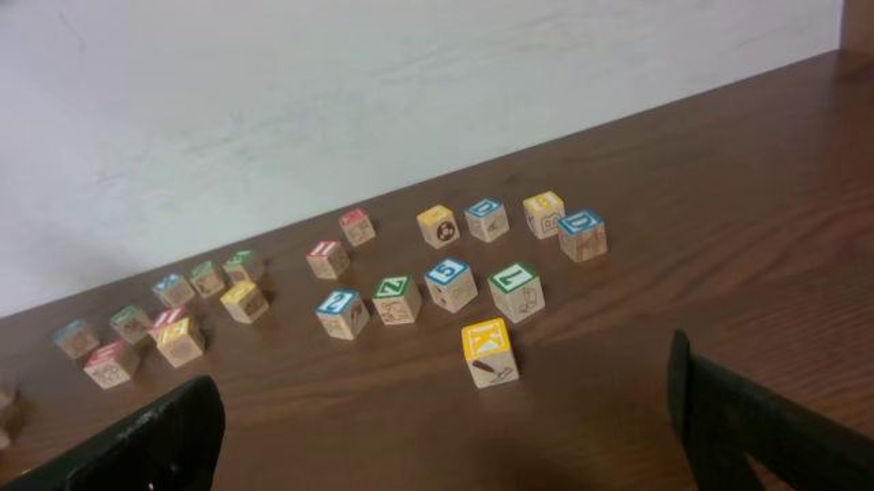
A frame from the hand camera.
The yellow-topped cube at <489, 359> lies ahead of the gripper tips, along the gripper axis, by 159 millimetres.
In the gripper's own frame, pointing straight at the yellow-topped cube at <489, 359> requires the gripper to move down.
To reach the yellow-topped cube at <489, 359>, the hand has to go right.
